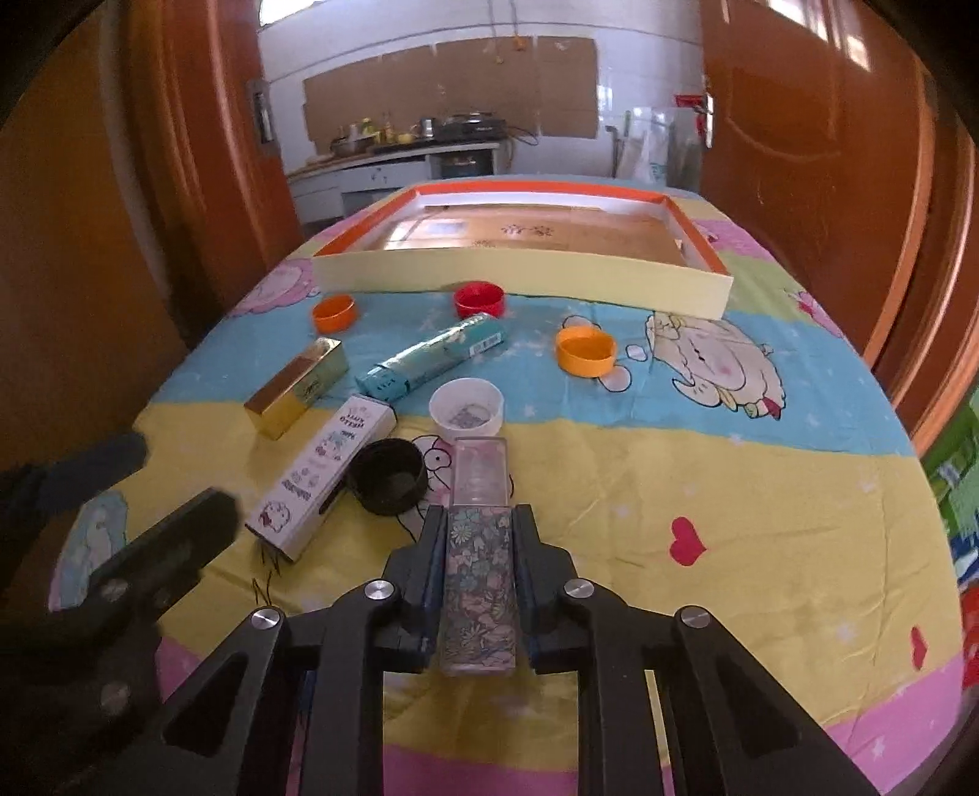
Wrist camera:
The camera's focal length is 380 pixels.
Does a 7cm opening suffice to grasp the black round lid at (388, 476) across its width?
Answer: yes
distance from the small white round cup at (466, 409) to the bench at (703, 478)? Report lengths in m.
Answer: The distance is about 0.104m.
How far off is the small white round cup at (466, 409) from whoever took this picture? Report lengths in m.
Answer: It's roughly 0.160m from the lens.
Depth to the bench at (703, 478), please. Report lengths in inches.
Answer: Its depth is about 5.2in.
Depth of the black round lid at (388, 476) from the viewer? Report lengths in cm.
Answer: About 14.2cm.
